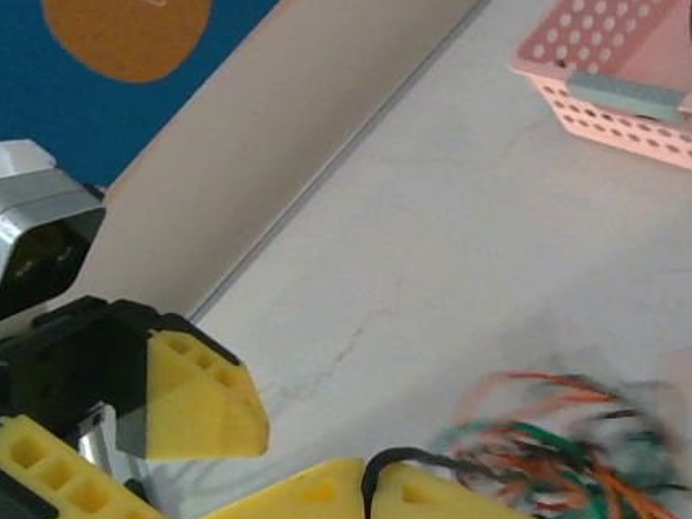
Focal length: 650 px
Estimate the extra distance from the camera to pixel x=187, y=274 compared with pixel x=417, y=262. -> about 9.5 in
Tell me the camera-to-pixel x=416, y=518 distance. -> about 2.9 in
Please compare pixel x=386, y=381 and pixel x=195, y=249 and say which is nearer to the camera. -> pixel x=386, y=381
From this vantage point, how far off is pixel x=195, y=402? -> about 10.2 in
